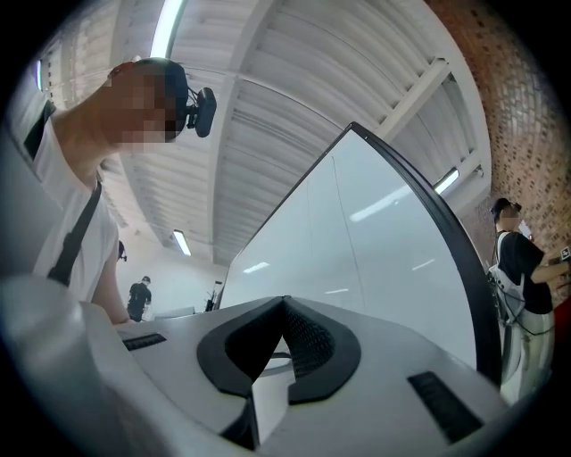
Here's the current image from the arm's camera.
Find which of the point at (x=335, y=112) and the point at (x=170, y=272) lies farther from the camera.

point at (x=170, y=272)

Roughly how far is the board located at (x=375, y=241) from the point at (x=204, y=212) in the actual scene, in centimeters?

291

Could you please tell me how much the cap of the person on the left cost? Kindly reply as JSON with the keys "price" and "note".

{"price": null, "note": "The photo can't show what the cap cost."}

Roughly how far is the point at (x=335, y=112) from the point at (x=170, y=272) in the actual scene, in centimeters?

524

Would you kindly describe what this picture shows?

A fisheye view from a gripper shows a large glossy panel with a dark edge, a person with a blurred face leaning in on the left, and other people further away in a room with a ribbed ceiling.

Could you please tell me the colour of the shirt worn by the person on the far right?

Black

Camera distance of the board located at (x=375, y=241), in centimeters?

16

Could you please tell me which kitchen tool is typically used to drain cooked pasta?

A colander

